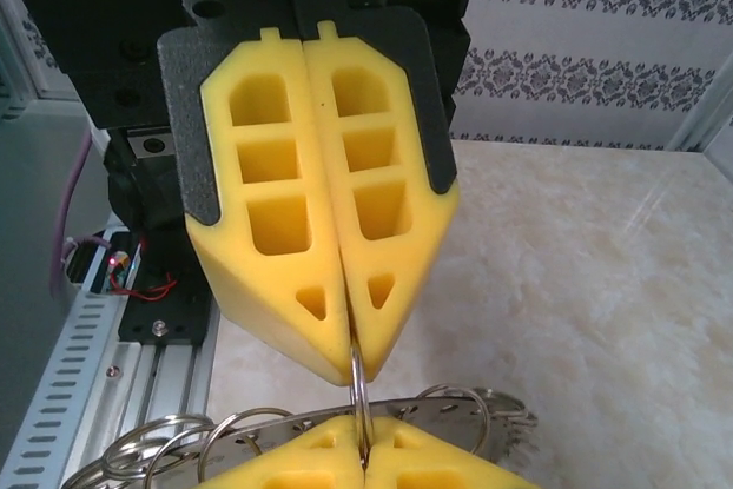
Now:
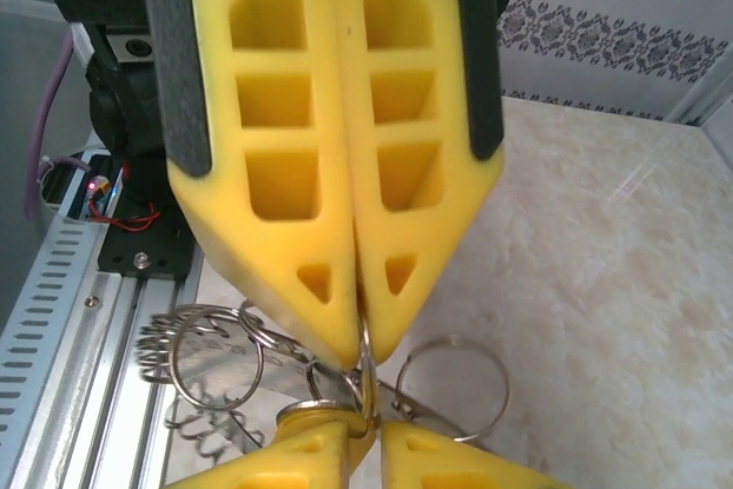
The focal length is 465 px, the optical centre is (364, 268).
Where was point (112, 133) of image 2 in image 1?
[130, 210]
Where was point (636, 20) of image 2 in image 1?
[621, 60]
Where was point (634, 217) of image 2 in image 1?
[646, 245]
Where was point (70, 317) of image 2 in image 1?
[92, 389]
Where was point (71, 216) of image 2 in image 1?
[93, 290]
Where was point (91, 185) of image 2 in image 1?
[111, 260]
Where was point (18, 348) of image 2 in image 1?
[43, 422]
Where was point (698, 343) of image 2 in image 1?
[731, 368]
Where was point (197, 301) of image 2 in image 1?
[214, 366]
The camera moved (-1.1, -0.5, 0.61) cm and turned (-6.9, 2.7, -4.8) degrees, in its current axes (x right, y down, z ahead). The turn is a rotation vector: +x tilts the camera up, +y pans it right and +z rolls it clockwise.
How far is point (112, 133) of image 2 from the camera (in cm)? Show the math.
Match in image 1: (130, 210)
Lens distortion: small
Without the rotation = (130, 210) rotated by (6.9, -2.7, 4.8) degrees = (104, 128)
Parallax in x = 104 − 112 = -8 px, too small to triangulate
Estimated depth ≈ 32.5 cm
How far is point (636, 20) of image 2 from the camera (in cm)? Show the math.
Match in image 1: (621, 60)
Lens distortion: small
Without the rotation = (621, 60) rotated by (6.9, -2.7, 4.8) degrees = (627, 18)
Parallax in x = 627 − 636 = -9 px, too small to triangulate
Estimated depth ≈ 65.3 cm
